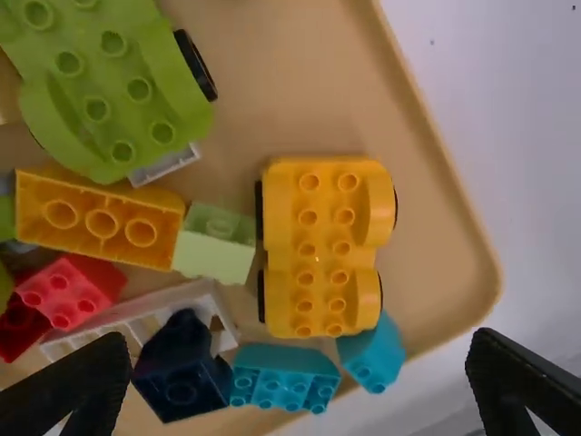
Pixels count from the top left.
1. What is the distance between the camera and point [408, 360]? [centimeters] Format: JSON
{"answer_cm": 22.8}
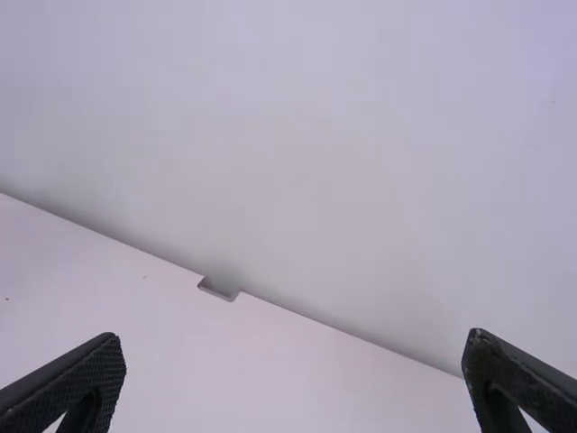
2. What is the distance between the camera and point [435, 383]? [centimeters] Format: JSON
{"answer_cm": 50.8}
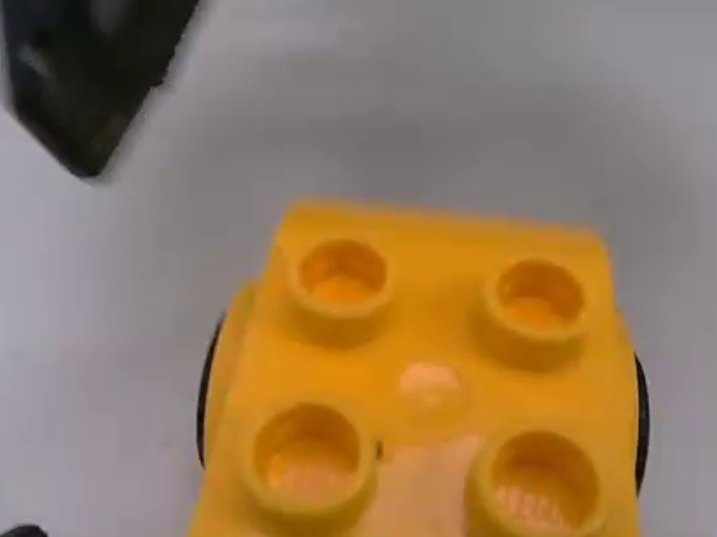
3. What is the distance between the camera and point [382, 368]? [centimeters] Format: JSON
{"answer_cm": 5.9}
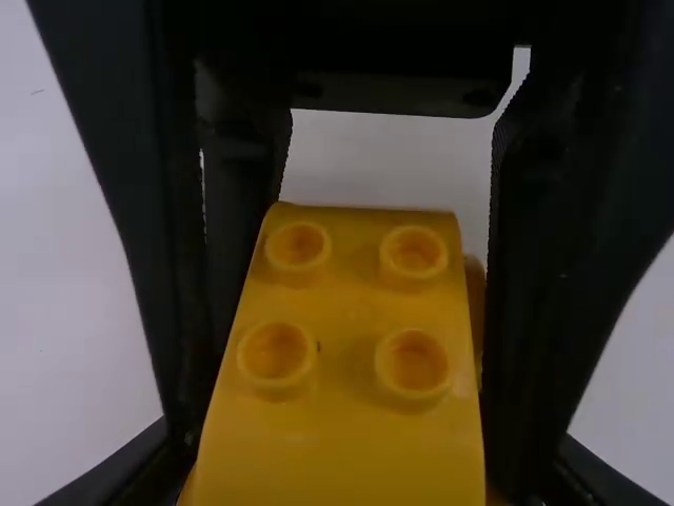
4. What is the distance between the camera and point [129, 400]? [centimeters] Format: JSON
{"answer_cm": 11.1}
